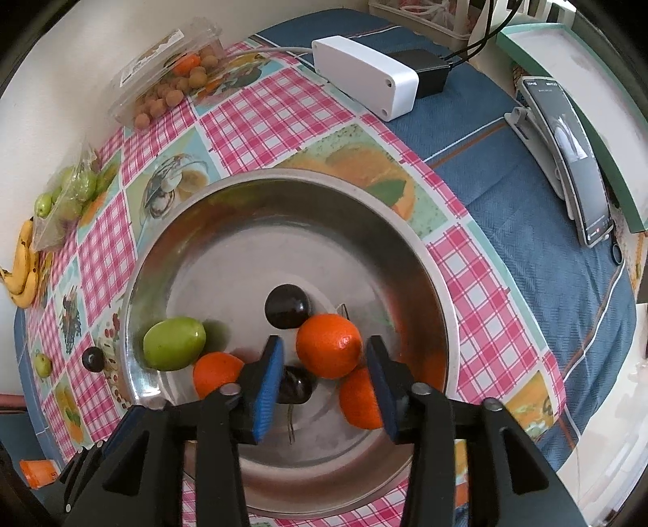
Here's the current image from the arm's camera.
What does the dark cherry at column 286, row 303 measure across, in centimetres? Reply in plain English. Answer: Something like 2.7 cm.
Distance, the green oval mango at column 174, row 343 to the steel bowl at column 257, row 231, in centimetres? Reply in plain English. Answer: I get 9.6 cm.
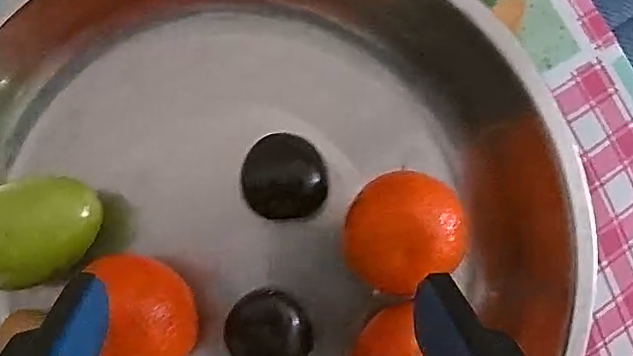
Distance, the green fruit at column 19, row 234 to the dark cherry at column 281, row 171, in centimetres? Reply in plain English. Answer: I get 8.5 cm.
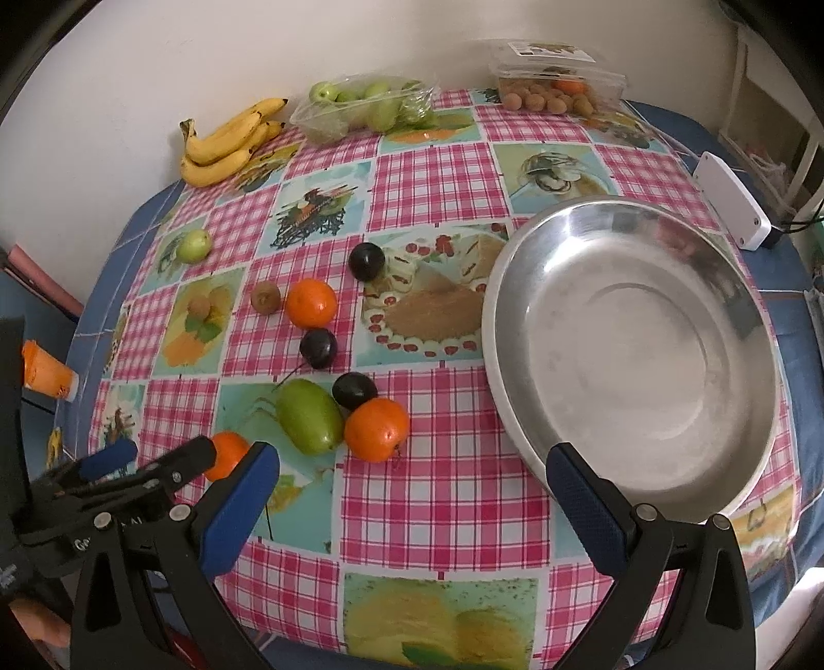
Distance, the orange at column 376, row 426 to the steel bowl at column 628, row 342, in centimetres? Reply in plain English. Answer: I get 16.8 cm.
